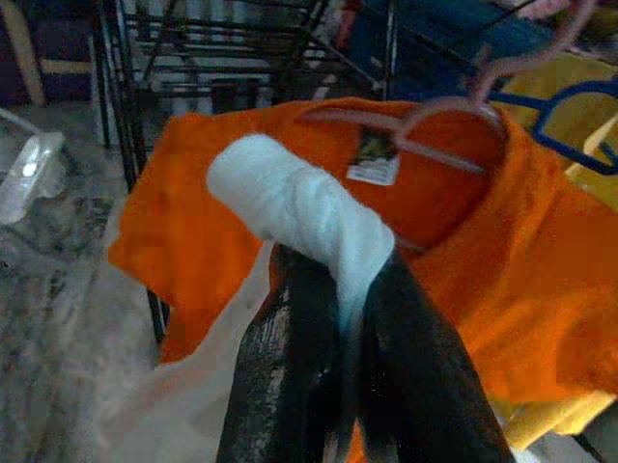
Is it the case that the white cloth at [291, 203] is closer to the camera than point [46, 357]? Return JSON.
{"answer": true}
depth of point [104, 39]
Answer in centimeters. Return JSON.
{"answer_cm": 56.1}
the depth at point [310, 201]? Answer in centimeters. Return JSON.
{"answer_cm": 7.3}
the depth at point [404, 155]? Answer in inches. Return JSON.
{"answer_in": 9.6}
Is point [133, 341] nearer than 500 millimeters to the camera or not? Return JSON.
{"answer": false}
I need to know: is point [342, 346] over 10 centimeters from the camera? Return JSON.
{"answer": false}
